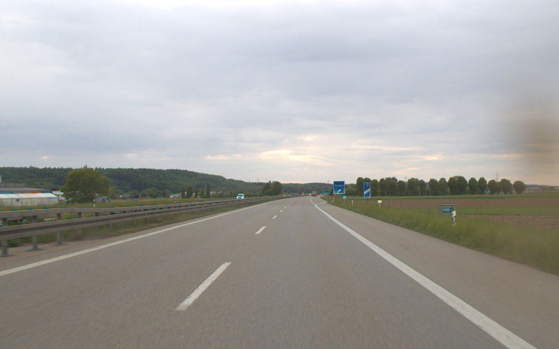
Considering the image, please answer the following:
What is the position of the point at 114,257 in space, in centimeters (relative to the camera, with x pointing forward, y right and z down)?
(1627, -375, 181)

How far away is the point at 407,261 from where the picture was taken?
52.9ft

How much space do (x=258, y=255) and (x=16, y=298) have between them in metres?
7.79

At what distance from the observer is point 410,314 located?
29.2 feet

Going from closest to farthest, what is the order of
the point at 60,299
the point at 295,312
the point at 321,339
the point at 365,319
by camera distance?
the point at 321,339 < the point at 365,319 < the point at 295,312 < the point at 60,299

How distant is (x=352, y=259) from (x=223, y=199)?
51282 mm

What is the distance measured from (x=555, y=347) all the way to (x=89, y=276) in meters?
8.41

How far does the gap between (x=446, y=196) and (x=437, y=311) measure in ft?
74.6

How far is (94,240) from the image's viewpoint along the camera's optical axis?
22.1 metres

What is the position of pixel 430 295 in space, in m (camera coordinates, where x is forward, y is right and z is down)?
(10.61, 2.29, 1.75)

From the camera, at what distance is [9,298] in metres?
10.0

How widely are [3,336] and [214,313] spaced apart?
2486 mm

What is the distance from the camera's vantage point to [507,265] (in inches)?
604

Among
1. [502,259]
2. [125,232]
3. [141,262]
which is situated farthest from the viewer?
[125,232]

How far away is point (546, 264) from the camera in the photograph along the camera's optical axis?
49.9ft

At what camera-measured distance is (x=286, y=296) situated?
10.4 metres

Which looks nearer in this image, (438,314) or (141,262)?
(438,314)

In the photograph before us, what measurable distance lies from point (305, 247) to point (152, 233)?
7988 millimetres

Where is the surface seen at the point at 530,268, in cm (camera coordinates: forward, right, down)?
(1473, 532, 190)

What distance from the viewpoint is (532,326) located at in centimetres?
811

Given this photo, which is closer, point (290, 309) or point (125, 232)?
point (290, 309)

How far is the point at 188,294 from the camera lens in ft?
34.4

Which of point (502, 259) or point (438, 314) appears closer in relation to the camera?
point (438, 314)
